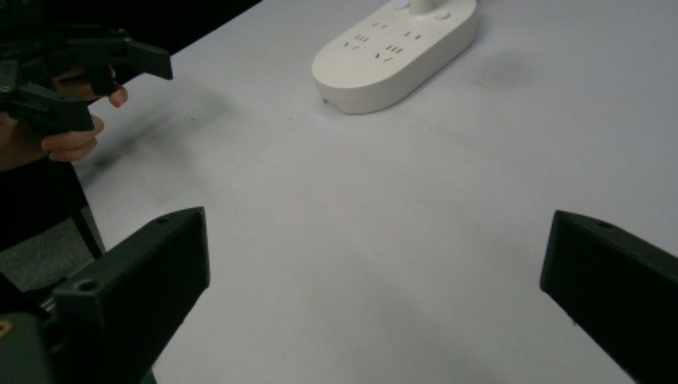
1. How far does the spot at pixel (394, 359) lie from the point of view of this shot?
Roughly 0.182 meters from the viewpoint.
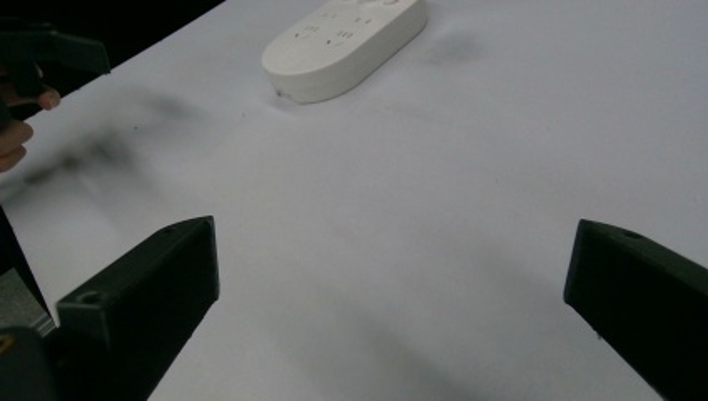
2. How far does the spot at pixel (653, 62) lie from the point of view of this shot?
Roughly 0.234 meters from the viewpoint.
